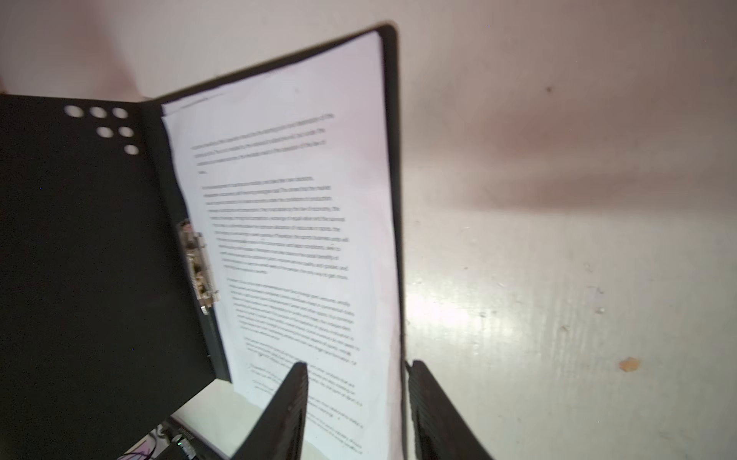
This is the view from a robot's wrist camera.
**Question:** Can you see if the metal spine clip at pixel 193,242 is left of the fingertips?
**Answer:** yes

